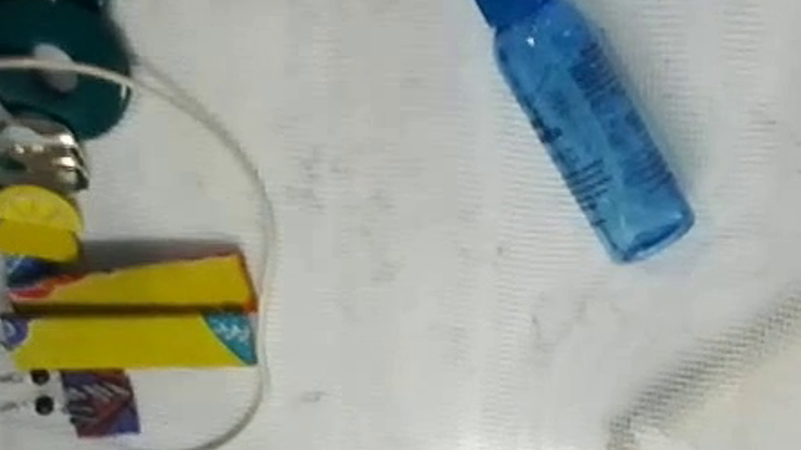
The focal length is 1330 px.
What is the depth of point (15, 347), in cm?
51.8
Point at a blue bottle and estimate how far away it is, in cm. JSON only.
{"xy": [557, 67], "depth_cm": 41.6}
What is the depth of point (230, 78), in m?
0.468
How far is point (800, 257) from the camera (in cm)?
44.8
